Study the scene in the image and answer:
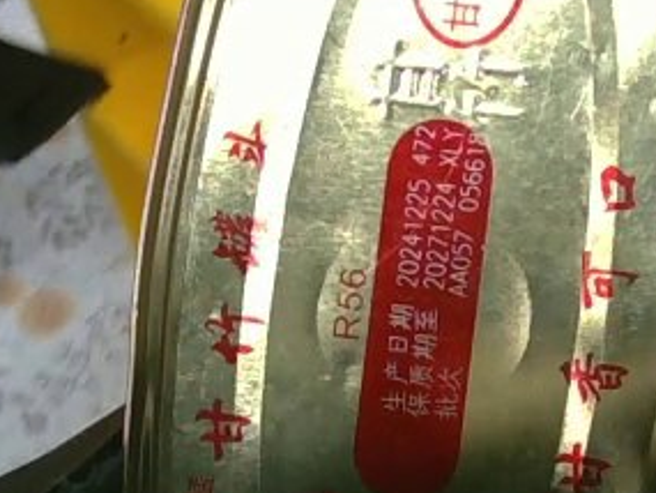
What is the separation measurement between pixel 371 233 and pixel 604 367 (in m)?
0.031

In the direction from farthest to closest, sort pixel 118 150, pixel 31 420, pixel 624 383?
1. pixel 31 420
2. pixel 118 150
3. pixel 624 383

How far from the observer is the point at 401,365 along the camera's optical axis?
102 mm

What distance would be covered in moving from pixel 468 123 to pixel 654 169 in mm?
22

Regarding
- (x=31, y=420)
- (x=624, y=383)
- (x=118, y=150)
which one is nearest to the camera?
(x=624, y=383)

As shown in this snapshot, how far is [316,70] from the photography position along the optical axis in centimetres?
10.6

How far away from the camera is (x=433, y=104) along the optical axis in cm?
10.4

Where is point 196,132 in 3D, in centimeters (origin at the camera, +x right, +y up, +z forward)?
(-1.5, 1.3, 10.7)

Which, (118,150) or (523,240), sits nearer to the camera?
(523,240)

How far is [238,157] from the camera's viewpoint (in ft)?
0.349

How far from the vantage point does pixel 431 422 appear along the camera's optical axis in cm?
10.1

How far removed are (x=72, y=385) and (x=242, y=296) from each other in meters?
0.564

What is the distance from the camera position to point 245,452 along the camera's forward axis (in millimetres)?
104

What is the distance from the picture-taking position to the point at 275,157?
0.347 ft

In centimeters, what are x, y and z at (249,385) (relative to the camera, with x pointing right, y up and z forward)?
(-0.9, -1.6, 10.4)

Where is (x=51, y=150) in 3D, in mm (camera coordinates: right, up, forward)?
(-224, 78, 761)

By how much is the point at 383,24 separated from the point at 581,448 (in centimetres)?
5.4

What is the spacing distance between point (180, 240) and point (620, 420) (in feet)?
0.180

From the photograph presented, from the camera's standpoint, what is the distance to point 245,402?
0.104m

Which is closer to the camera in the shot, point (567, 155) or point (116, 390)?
point (567, 155)

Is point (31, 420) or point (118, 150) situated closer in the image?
point (118, 150)

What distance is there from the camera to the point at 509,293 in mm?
102
